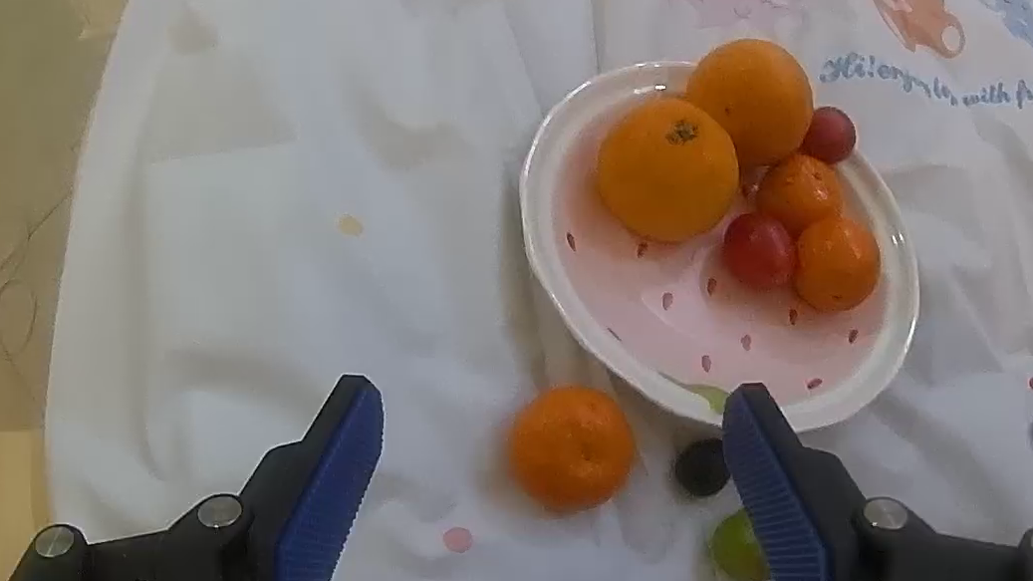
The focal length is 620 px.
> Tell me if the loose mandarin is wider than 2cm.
yes
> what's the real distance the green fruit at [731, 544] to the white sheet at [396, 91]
About 24.1cm.
